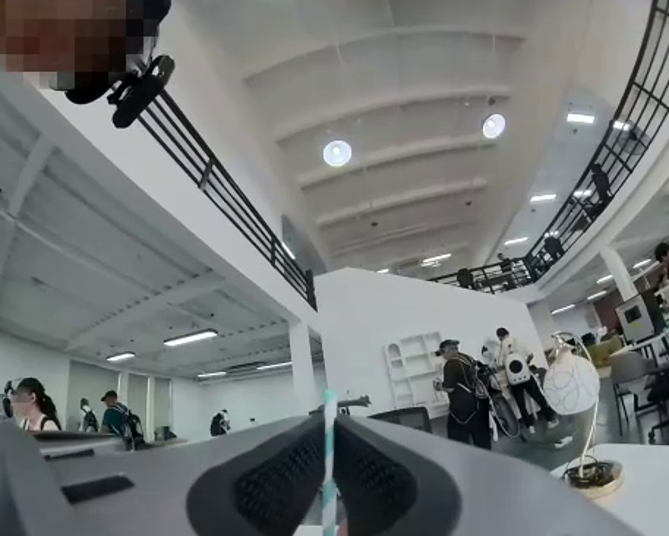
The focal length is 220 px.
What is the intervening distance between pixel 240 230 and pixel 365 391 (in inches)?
131.16

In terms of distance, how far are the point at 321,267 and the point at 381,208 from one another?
111.88 inches

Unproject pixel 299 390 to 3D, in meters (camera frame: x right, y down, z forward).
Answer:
(-0.536, 1.838, 2.995)

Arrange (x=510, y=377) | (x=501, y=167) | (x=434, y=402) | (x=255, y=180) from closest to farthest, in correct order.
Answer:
(x=510, y=377)
(x=434, y=402)
(x=255, y=180)
(x=501, y=167)

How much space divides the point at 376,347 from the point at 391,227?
555.6 centimetres

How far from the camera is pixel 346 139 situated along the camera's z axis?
5593 mm

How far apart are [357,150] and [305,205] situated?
2.203 metres

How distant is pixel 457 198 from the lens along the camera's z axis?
7494 mm

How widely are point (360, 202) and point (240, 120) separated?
15.087ft

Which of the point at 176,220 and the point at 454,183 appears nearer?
the point at 176,220

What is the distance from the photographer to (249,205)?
3154 mm

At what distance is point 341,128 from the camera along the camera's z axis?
17.427ft

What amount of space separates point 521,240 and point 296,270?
34.356 ft

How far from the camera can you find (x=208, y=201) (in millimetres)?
1914

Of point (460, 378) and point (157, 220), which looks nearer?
point (157, 220)

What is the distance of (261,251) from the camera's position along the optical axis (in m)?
3.135

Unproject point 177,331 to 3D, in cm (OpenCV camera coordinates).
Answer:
(-311.5, 116.5, 370.4)

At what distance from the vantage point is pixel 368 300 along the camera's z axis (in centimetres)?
451.9

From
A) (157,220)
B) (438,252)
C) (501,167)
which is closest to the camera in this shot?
(157,220)

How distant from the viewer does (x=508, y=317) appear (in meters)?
3.725

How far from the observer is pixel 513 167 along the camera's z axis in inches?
227.29

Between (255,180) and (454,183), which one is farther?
(454,183)

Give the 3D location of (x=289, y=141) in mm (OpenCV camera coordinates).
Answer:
(-1126, -3258, 5375)
